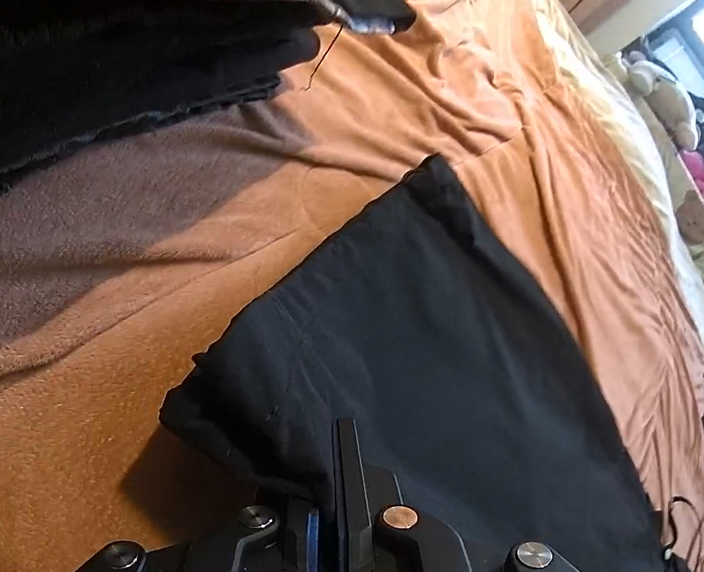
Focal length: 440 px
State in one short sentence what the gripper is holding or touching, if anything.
The gripper's jaws are at the black fabric, but it isn't clear whether they are gripping it.

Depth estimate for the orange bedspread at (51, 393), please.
10.2 centimetres

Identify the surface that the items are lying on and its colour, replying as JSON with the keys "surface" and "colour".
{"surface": "soft wrinkled blanket", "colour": "orange"}

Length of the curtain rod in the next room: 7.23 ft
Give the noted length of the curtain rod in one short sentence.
The curtain rod is noted as 7.23 ft long.

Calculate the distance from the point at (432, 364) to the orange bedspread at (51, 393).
14.3 centimetres

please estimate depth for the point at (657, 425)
41.1 centimetres

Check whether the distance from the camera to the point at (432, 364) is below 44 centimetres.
yes

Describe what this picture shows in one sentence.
A black gripper is positioned over a piece of black fabric lying on a wrinkled orange blanket, with more dark fabric at the upper left and what look like plush toys at the upper right.

